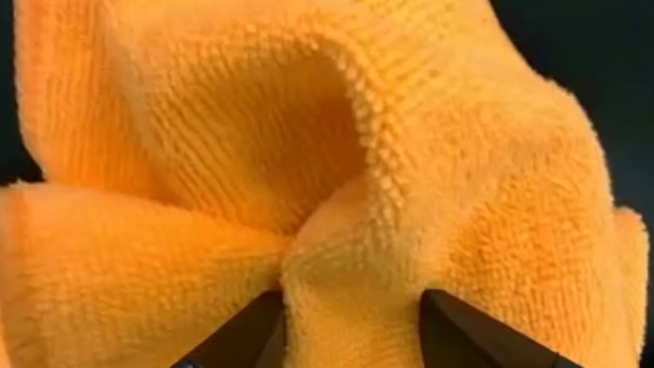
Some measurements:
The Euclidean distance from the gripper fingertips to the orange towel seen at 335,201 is 31 millimetres.
